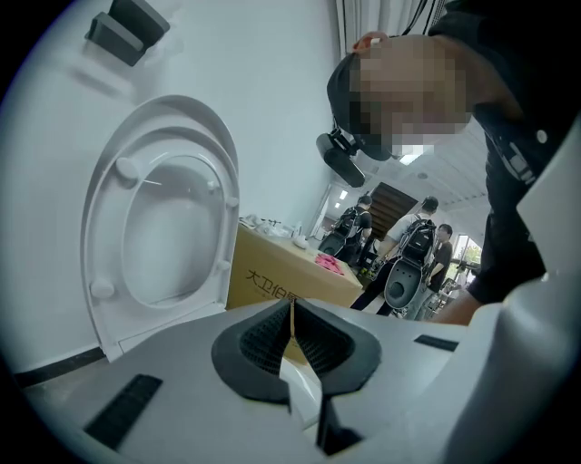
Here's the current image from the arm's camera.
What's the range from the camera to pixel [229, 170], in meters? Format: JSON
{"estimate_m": 0.322}
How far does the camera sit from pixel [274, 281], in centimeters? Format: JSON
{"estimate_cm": 72.3}
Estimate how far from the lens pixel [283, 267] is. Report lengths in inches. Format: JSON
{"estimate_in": 28.2}
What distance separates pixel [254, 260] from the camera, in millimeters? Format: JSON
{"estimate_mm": 753}
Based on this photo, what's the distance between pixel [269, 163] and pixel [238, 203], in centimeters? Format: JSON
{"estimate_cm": 69.2}
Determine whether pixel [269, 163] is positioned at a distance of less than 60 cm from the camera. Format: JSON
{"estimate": false}
